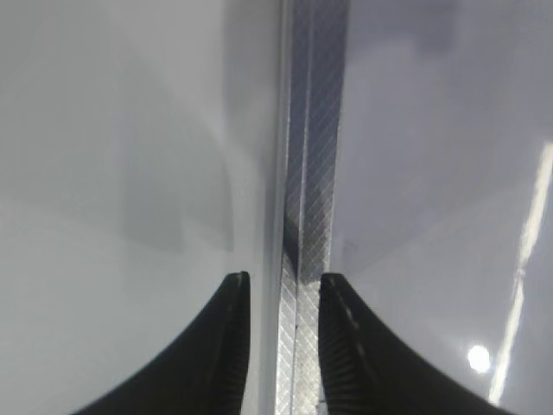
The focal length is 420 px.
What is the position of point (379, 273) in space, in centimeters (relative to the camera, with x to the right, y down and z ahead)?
(3.9, 3.0, 16.0)

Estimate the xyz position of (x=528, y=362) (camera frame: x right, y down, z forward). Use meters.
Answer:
(0.109, 0.073, 0.186)

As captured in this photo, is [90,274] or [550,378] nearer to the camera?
[90,274]

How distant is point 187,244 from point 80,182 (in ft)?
0.13

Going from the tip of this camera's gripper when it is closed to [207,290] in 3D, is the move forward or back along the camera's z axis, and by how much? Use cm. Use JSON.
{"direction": "forward", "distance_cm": 3.0}

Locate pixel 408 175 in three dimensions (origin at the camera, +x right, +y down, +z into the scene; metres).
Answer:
(0.046, -0.007, 0.150)

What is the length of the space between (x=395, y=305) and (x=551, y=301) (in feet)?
0.23

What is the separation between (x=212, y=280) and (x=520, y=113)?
123 millimetres

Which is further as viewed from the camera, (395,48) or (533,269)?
(533,269)

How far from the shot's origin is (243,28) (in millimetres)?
128

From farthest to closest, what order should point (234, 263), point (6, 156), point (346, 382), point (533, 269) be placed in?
point (533, 269)
point (234, 263)
point (6, 156)
point (346, 382)

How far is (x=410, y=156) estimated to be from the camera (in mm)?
148

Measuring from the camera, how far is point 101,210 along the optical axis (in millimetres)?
136

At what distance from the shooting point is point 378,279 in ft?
0.53

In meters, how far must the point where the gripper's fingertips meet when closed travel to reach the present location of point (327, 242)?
0.04

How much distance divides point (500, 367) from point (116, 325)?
0.519 feet

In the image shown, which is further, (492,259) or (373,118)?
(492,259)

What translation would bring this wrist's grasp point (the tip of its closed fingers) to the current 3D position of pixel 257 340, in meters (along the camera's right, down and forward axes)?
(-0.010, 0.019, 0.039)

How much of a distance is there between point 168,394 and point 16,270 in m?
0.10

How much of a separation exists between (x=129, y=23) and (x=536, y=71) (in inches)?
5.28

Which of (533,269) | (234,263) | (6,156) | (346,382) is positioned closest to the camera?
(346,382)

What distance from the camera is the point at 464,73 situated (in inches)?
5.65

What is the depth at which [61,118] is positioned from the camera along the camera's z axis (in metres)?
0.13

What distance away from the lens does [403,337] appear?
0.17m

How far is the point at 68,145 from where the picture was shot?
12.9 centimetres

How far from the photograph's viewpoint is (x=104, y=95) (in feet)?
0.41

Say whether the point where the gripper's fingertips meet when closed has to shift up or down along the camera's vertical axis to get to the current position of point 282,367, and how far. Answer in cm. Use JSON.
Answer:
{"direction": "down", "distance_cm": 2.7}
